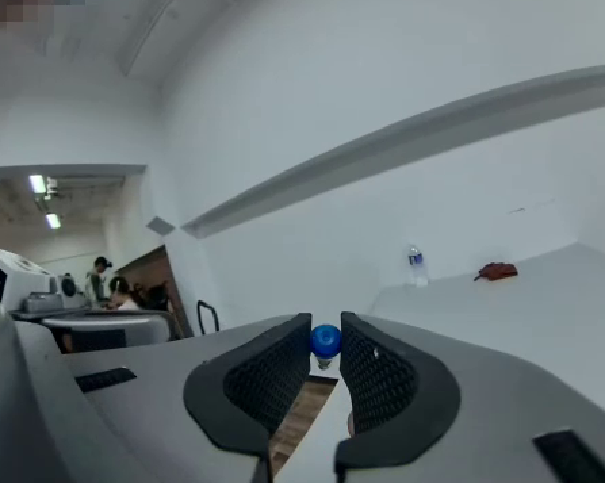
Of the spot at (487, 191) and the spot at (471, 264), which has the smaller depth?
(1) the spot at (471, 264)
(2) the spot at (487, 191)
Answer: (2) the spot at (487, 191)
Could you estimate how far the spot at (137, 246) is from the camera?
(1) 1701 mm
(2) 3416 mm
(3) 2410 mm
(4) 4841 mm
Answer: (3) 2410 mm
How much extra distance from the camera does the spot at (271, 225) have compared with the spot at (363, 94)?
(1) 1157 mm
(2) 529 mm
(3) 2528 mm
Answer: (2) 529 mm
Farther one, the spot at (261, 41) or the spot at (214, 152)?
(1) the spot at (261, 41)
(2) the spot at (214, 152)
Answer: (2) the spot at (214, 152)
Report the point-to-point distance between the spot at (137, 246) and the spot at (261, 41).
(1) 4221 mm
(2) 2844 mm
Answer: (2) 2844 mm
